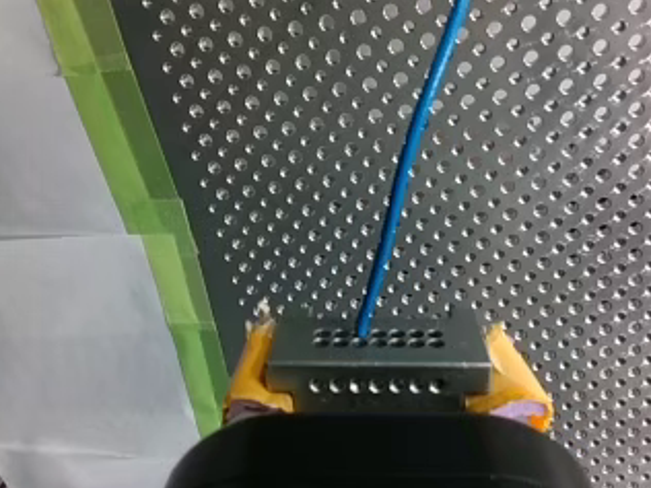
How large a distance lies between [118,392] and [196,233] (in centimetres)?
19.8

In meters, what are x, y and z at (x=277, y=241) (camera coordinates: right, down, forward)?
(-0.036, -0.001, 0.463)

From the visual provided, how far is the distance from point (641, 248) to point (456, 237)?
125 mm

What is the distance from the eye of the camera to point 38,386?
1.974 feet

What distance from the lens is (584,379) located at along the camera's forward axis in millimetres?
467

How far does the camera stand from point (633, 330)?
44.0 centimetres

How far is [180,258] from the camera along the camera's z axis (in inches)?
19.13

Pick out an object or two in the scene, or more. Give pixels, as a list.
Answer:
- blue cable (404, 176)
- grey connector block (380, 369)

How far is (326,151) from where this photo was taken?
1.402ft

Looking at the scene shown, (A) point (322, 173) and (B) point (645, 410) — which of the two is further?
(B) point (645, 410)

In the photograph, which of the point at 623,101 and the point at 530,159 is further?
the point at 530,159

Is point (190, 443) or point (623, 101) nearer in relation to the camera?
point (623, 101)

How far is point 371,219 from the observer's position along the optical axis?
17.31 inches

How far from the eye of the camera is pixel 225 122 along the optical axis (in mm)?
428

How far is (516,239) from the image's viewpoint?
0.430 meters

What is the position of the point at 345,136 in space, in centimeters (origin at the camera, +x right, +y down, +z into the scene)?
(1.3, -7.2, 41.6)

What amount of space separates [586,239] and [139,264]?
0.335 m

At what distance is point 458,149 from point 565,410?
0.234m
